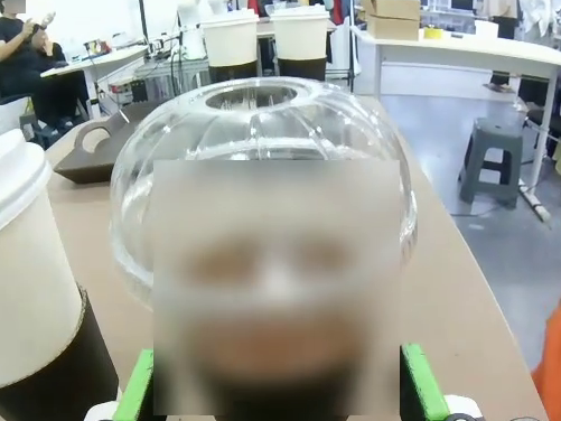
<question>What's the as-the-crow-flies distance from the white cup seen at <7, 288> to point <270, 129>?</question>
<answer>10.3 centimeters.</answer>
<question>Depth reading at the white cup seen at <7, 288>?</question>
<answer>11.4 centimeters.</answer>
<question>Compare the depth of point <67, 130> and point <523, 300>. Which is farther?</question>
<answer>Point <67, 130>.</answer>
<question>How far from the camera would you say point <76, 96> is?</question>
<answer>279.1 centimeters.</answer>
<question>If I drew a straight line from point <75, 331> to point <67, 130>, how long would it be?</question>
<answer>314.4 centimeters.</answer>
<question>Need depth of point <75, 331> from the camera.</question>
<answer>15.0 centimeters.</answer>
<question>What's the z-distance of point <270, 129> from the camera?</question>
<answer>8.6 centimeters.</answer>
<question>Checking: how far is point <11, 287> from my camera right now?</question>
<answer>11.6 centimeters.</answer>
